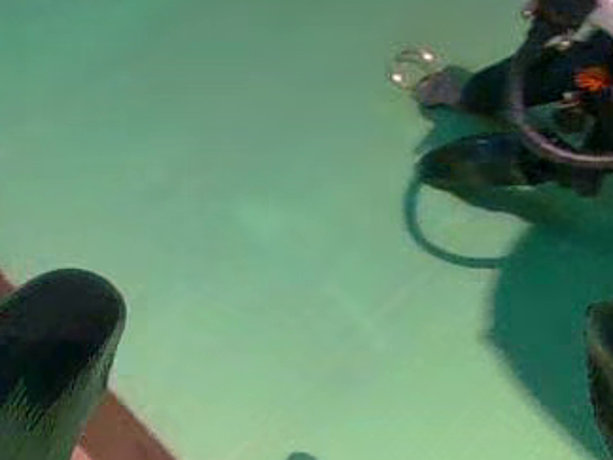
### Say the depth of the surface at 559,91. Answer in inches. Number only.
13.0

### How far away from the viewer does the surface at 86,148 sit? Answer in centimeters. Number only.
37.6

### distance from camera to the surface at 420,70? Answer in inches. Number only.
17.3

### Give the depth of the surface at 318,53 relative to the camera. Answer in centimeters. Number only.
43.9

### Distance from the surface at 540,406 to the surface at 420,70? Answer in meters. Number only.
0.205

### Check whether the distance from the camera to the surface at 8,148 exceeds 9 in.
yes

